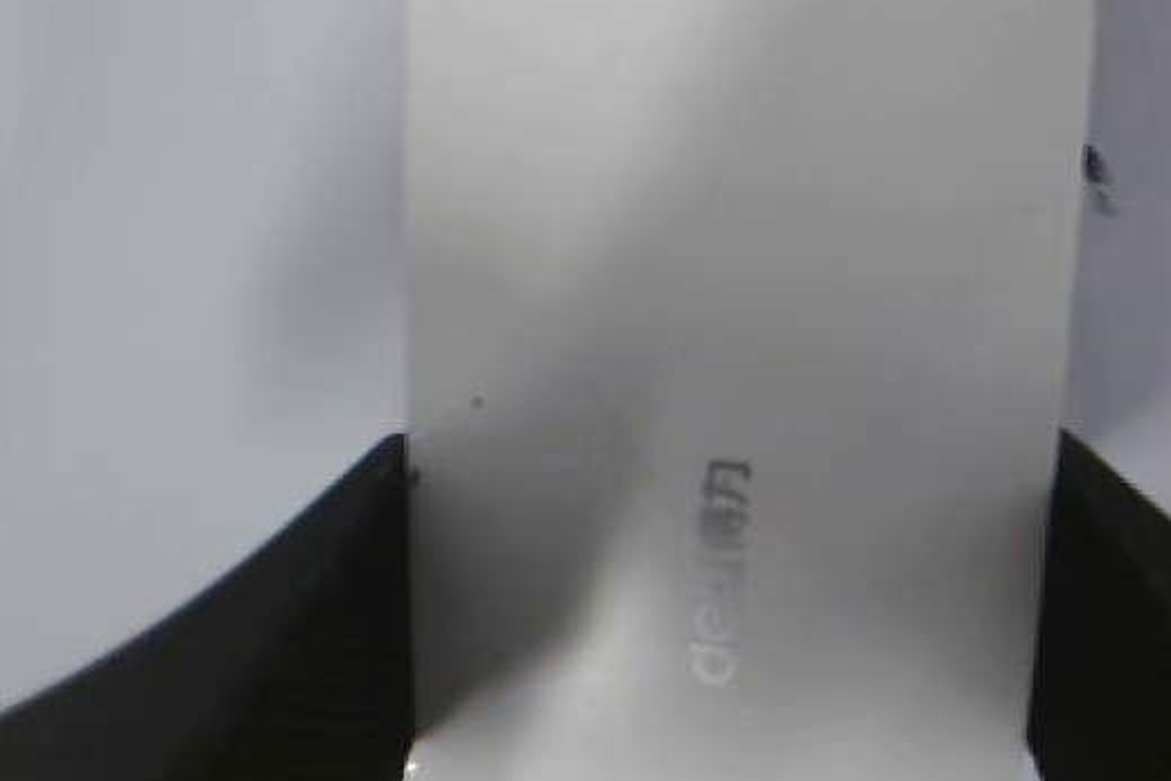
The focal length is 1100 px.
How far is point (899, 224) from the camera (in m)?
0.10
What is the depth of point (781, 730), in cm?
10.4
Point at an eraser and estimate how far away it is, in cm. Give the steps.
Pixel: (747, 222)
Edges: (409, 341), (1068, 348)
Span in the image = sqrt((1068 - 409)^2 + (348 - 341)^2) = 659 px
Actual span ≈ 6.0 cm
Depth = focal length * actual span / span in the image = 1100 * 6.0 / 659 = 10.0 cm
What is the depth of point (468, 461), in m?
0.10
